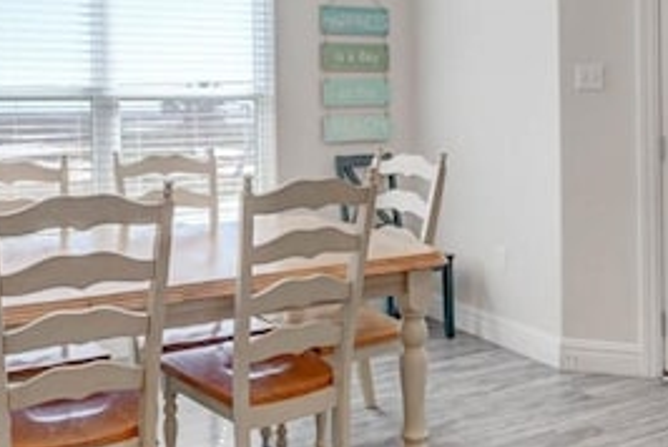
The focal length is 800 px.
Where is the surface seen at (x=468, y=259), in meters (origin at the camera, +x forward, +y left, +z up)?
(4.40, -0.70, -0.17)

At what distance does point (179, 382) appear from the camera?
2454mm

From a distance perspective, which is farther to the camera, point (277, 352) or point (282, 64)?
point (282, 64)

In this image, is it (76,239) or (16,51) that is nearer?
(76,239)

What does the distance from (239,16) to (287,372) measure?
2.22 m

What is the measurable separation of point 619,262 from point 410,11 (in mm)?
1821

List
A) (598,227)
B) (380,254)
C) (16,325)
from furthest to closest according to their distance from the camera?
1. (598,227)
2. (380,254)
3. (16,325)

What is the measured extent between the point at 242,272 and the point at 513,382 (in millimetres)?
1913

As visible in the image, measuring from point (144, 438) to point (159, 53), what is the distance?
228 centimetres

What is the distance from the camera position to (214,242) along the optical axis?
8.79 feet

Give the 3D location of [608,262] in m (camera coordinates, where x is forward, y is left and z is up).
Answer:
(3.72, -1.21, -0.15)

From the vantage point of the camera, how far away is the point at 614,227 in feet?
12.1

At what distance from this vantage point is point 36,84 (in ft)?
11.6

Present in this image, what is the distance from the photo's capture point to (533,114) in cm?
385

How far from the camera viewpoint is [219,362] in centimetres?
250

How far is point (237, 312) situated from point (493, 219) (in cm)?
231

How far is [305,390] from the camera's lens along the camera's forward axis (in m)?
2.38

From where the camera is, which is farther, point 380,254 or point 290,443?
point 290,443

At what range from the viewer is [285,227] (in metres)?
2.92

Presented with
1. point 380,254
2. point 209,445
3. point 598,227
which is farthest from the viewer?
point 598,227

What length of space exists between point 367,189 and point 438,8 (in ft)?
7.98

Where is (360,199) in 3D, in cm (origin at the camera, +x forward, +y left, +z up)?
(225, -7, 7)

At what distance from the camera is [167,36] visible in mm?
3855
